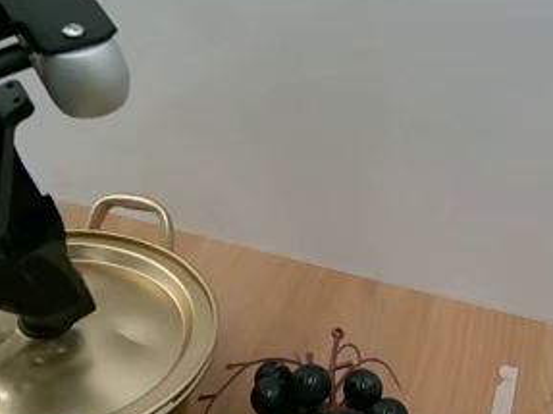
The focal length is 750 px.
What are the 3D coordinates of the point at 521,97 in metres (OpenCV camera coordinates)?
(0.147, -0.067, 0.439)

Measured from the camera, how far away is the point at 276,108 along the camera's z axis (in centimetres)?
50.9

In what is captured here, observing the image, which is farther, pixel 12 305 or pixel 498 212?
pixel 498 212

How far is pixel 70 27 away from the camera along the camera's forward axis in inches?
11.51

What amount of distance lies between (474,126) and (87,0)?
0.250 meters

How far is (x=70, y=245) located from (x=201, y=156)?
0.135m

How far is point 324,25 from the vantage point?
1.531 feet

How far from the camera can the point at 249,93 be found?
51.1 cm

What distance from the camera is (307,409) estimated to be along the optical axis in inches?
14.50

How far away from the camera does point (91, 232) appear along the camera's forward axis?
1.493 feet

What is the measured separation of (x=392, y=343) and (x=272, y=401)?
0.144 m

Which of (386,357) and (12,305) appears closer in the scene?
(12,305)

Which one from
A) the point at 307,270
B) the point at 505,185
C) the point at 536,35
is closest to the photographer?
the point at 536,35

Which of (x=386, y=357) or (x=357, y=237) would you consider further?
(x=357, y=237)

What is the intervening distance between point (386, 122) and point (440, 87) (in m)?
0.044

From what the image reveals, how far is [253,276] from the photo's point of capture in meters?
0.547

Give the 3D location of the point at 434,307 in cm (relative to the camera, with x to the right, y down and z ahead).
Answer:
(11.3, 7.1, 52.1)

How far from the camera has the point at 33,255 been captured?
0.317 meters

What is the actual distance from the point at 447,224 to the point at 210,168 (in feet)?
0.576

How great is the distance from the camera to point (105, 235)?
1.489 ft

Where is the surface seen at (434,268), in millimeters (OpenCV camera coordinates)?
(113, 44, 523)

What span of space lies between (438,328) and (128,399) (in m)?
0.235

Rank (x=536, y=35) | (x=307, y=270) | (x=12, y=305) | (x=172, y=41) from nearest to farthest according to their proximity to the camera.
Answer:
(x=12, y=305), (x=536, y=35), (x=172, y=41), (x=307, y=270)
